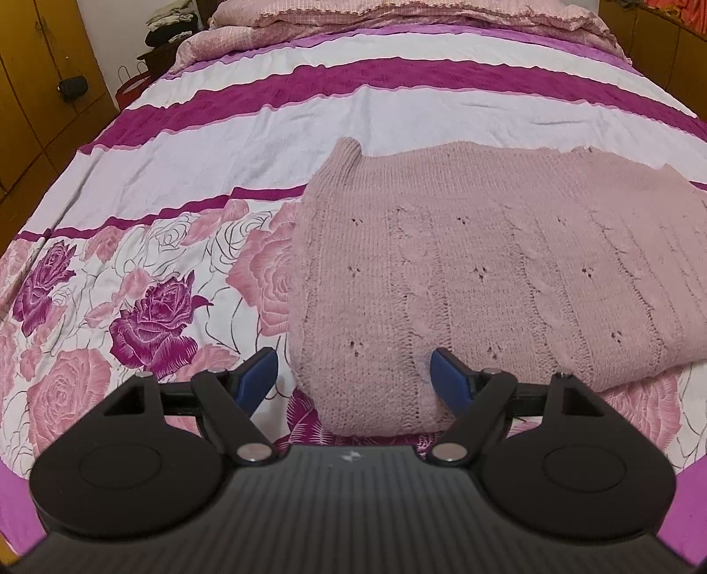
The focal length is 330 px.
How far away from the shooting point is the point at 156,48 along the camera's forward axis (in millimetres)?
1274

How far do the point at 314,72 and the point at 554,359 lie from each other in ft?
1.815

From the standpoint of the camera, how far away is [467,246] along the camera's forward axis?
0.653 ft

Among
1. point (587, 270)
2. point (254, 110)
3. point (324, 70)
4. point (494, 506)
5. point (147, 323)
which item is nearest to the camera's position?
point (494, 506)

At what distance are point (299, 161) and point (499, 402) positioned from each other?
282mm

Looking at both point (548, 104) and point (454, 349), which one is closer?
point (454, 349)

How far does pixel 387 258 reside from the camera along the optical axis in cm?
19.9

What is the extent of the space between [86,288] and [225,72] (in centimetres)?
60.7

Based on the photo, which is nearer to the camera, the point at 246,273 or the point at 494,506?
the point at 494,506

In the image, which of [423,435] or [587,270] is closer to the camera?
[423,435]

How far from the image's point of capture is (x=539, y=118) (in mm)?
329

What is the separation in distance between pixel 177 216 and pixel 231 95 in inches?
13.06

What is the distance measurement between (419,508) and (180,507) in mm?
40

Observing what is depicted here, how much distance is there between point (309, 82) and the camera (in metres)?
0.453

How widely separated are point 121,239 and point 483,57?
688 mm

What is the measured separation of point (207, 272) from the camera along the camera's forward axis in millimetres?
223

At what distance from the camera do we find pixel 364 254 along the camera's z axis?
7.95 inches

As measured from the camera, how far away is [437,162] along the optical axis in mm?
264

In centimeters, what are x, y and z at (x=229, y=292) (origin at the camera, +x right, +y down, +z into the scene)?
(-8.2, 1.0, 20.9)

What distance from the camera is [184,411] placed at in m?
0.085

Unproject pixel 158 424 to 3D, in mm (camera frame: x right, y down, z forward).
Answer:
(-45, 34, 61)

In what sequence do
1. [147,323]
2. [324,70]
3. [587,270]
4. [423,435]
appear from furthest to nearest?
[324,70]
[147,323]
[587,270]
[423,435]

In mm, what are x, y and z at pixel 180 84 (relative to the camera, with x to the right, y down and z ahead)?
(-420, -470, 625)
